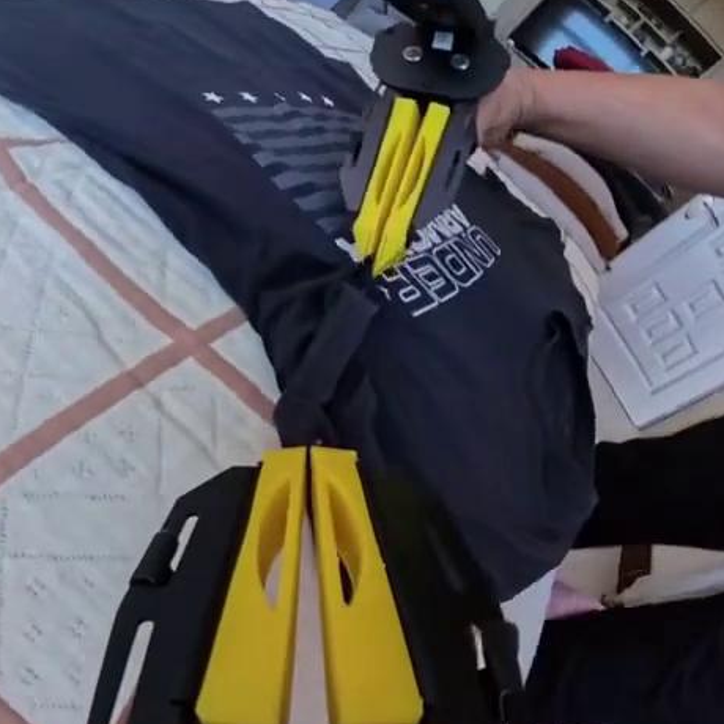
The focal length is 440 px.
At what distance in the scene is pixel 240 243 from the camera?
0.28 m

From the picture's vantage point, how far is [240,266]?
10.47 inches

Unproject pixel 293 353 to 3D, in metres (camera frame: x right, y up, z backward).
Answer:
(-0.039, 0.005, -0.253)

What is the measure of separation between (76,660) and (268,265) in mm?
249

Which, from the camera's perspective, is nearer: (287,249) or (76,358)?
(76,358)

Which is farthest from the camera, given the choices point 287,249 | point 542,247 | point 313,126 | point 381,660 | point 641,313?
point 641,313

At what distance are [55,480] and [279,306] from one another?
0.16 m

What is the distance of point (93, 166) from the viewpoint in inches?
10.24

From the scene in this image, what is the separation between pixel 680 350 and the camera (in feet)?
7.58

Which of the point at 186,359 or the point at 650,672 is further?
the point at 650,672

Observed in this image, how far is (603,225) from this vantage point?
89.4 cm

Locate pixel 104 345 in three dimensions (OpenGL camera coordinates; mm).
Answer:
(-128, 13, -199)

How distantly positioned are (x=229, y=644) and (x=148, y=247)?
24.8 centimetres

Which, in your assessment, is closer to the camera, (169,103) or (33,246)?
(33,246)

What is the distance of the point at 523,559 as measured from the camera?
0.28 metres

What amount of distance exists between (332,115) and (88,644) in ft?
1.90

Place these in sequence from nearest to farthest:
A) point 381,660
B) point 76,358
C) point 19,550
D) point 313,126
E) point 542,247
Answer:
point 381,660, point 19,550, point 76,358, point 313,126, point 542,247

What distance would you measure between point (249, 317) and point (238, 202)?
10.7 cm

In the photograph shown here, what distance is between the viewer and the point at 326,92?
563 millimetres

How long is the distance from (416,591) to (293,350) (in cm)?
19.2

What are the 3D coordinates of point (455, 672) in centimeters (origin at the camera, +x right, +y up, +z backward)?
(1.7, -4.9, -6.0)

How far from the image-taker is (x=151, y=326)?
0.22 metres

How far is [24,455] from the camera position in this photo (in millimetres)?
150
